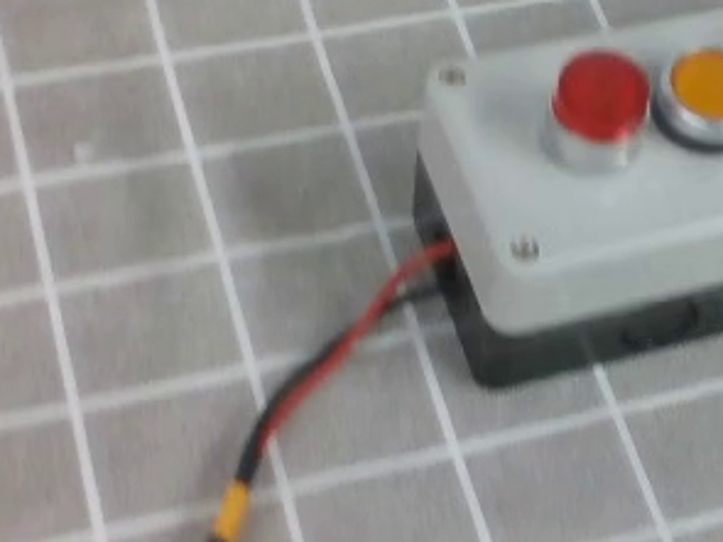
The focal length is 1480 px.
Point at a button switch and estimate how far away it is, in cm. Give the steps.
Position in the image: (596, 123)
Endpoints: (586, 170), (612, 53)
Apparent size = sqrt((612 - 586)^2 + (170 - 53)^2) = 120 px
Physical size ≈ 3.1 cm
Distance = focal length * physical size / apparent size = 1480 * 3.1 / 120 = 38.2 cm
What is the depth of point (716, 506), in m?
0.413
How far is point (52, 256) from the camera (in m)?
0.428
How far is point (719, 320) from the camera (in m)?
0.432
